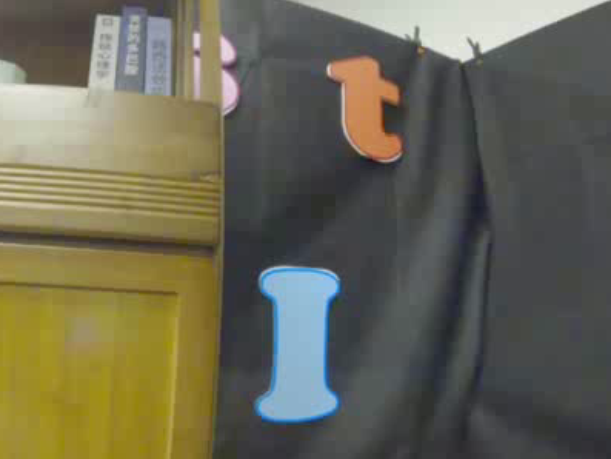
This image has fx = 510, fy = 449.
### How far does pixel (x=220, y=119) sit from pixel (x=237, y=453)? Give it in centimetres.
61.8

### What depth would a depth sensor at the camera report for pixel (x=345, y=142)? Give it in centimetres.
96.1

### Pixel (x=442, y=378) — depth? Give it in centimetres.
93.1

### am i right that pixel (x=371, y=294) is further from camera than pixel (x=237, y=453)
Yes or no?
yes

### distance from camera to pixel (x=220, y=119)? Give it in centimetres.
43.4

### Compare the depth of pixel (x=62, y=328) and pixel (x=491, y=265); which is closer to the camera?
pixel (x=62, y=328)

